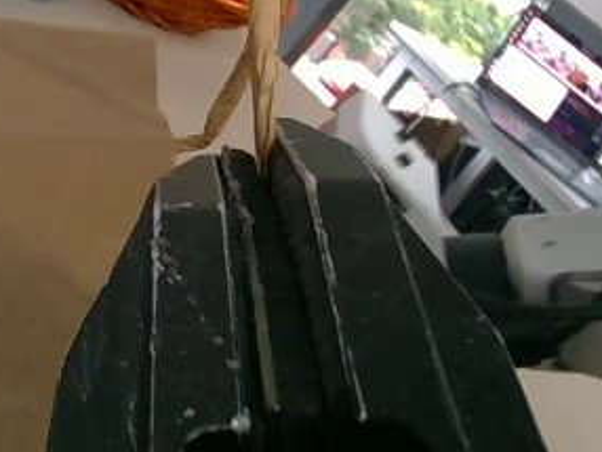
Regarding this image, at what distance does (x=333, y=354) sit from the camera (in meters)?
0.063

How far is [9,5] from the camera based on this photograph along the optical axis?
48.5 cm

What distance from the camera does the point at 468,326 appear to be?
6.7 cm

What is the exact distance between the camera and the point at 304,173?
7.8 cm

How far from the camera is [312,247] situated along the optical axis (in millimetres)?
70

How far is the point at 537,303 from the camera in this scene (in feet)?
1.012

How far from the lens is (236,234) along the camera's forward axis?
7.4cm

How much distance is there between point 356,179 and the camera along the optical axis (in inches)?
3.05
